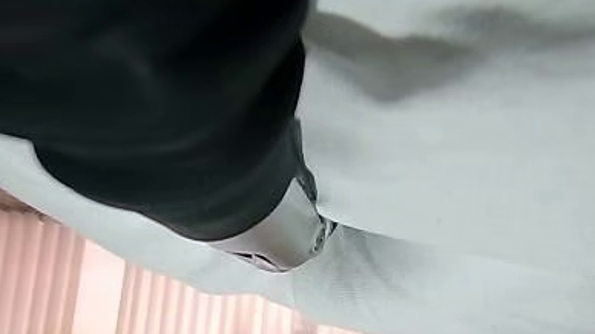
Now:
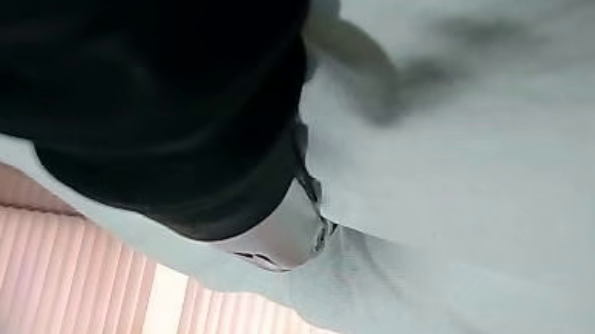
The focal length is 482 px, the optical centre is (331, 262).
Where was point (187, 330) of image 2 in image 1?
[128, 327]
